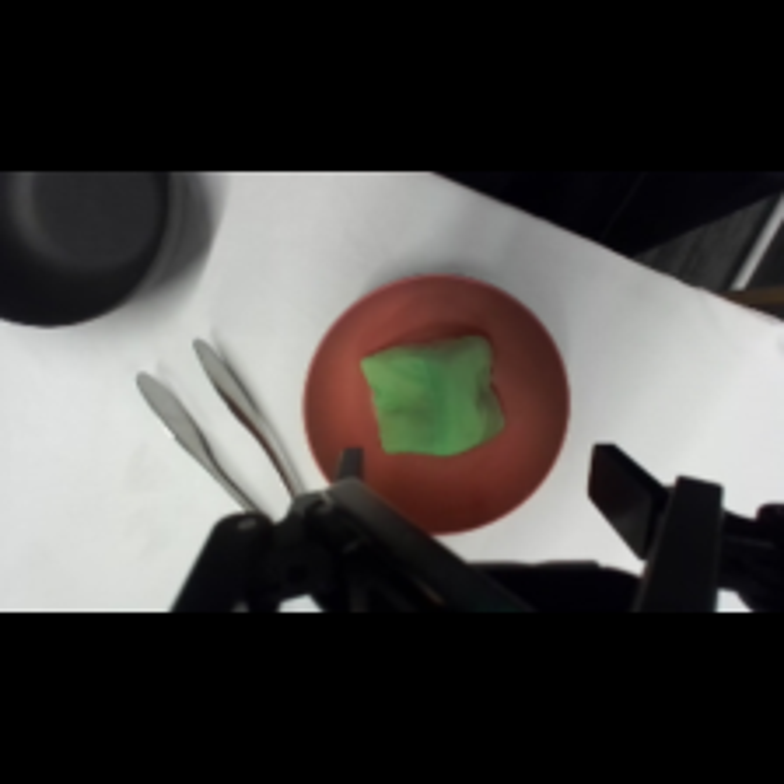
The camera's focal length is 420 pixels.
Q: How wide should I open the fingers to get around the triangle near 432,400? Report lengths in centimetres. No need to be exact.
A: Roughly 9 cm.
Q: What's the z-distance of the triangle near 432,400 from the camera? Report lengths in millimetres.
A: I'd estimate 296 mm.
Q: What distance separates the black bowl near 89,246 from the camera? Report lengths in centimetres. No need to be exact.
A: Somewhere near 31 cm.
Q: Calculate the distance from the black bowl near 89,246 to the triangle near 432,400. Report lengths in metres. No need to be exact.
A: My estimate is 0.28 m.
